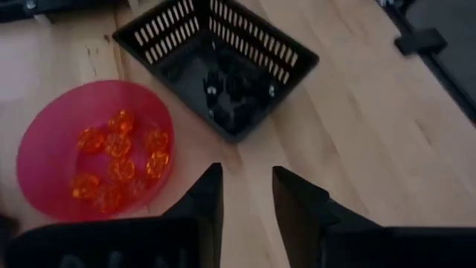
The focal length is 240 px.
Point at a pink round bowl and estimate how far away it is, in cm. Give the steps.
Location: (44, 150)
Opposite edges: (18, 150), (173, 150)
Size in the image = 173 - 18 = 155 px
True size ≈ 11.8 cm
Distance = focal length * true size / size in the image = 240 * 11.8 / 155 = 18.3 cm
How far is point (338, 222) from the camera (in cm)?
6.1
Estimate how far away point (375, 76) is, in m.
0.27
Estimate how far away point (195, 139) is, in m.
0.23
